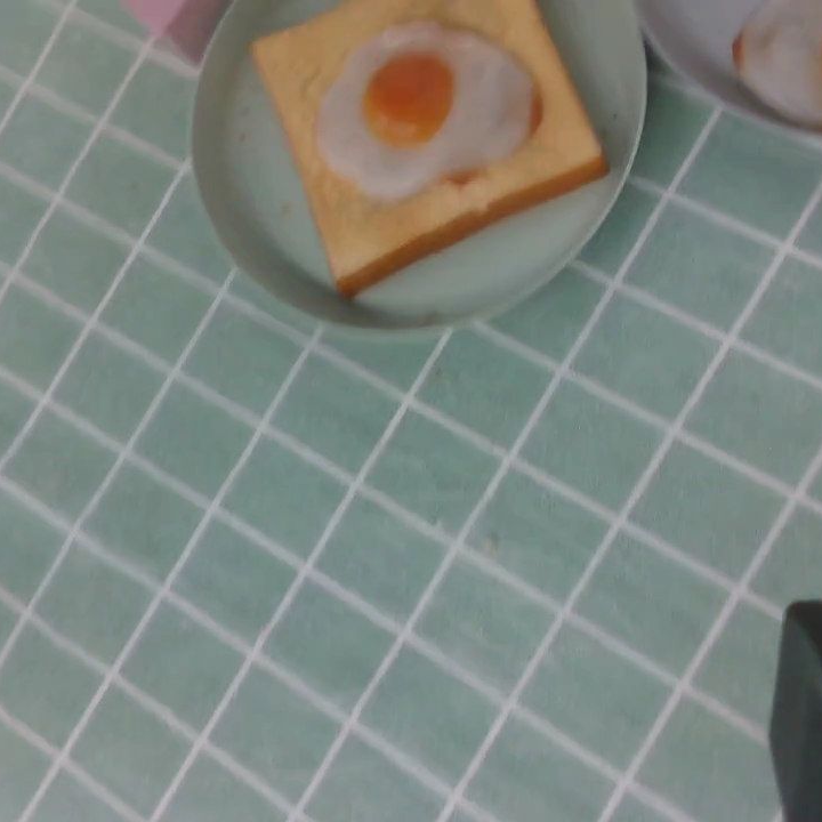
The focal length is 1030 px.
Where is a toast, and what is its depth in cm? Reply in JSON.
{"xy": [378, 235], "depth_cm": 41.4}
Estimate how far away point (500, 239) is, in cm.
41.9
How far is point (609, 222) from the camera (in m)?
0.414
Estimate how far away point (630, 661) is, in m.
0.381
